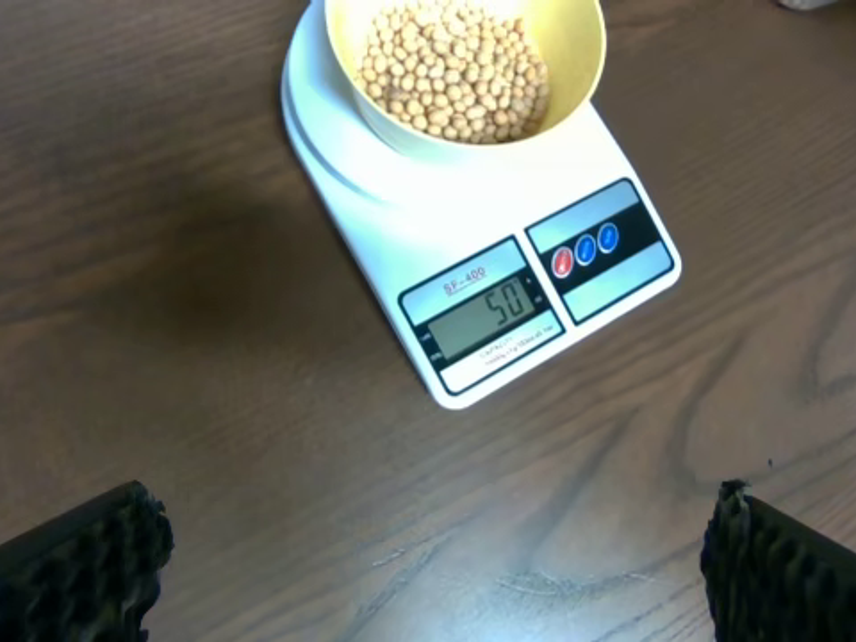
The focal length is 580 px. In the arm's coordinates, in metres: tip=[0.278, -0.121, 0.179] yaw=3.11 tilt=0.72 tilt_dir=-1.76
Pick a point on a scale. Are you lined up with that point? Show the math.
Scale: at (405, 268)
Spot straight below the gripper: (384, 491)
Error right in the picture ≈ 0.005 m
Error up in the picture ≈ 0.103 m
Picture right, in the arm's axes = (cos(yaw), sin(yaw)) = (cos(3.11), sin(3.11)) = (-1.000, 0.032)
Picture up, in the arm's axes = (-sin(yaw), cos(yaw)) = (-0.032, -1.000)
Move = error right × picture right + error up × picture up = 0.005 × (-1.000, 0.032) + 0.103 × (-0.032, -1.000) = (-0.008, -0.103) m
New position = tip + move = (0.278, -0.121) + (-0.008, -0.103) = (0.270, -0.224) m
Length of the move = √((-0.008)² + (-0.103)²) = 0.103 m
Lined up (within 0.02 m)? 0.103 ≥ 0.02, so no
